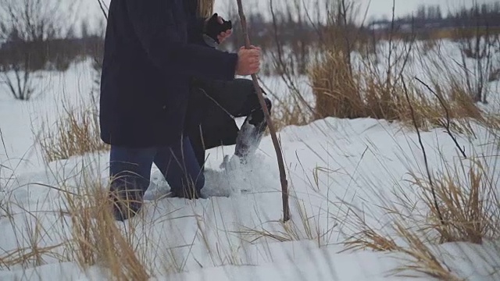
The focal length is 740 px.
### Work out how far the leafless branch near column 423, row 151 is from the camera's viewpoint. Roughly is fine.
2.8 meters

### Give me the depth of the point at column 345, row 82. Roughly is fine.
5.1 meters

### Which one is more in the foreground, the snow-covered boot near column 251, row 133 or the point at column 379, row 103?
the snow-covered boot near column 251, row 133

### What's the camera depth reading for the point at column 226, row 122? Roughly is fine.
3.5 meters

